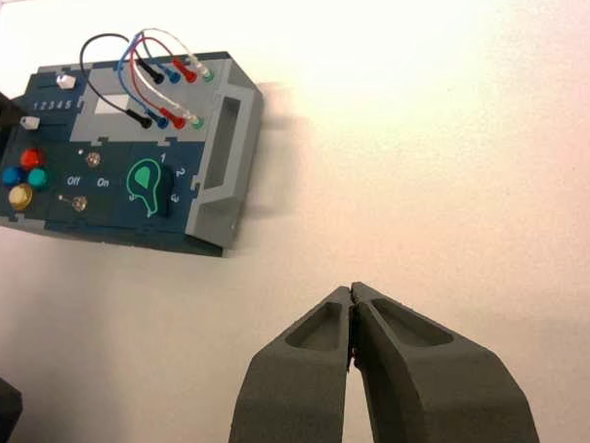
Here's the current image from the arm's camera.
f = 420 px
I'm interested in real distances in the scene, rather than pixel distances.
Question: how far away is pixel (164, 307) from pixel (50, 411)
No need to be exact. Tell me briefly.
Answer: I get 20 centimeters.

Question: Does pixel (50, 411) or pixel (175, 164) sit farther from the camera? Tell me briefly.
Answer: Pixel (50, 411) is further.

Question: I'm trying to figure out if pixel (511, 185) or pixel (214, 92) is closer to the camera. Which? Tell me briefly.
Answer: Pixel (511, 185) is the nearer one.

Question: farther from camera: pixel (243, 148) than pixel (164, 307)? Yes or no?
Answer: no

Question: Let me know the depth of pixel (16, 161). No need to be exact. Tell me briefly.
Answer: Pixel (16, 161) sits about 55 centimeters away.

